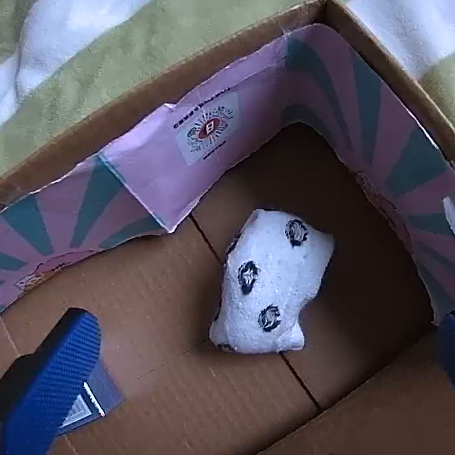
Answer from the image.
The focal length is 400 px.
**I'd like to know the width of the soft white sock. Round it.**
4 cm

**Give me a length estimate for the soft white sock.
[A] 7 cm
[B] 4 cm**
A

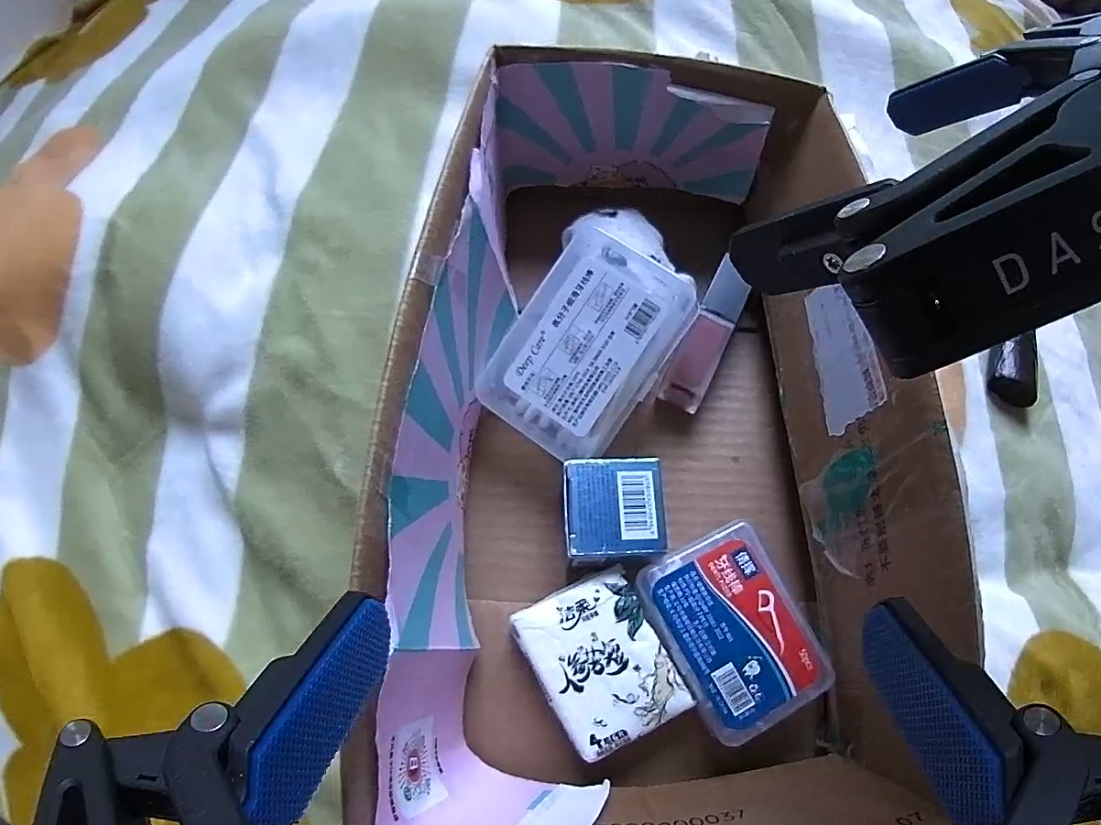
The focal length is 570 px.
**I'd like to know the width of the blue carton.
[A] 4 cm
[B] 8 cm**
A

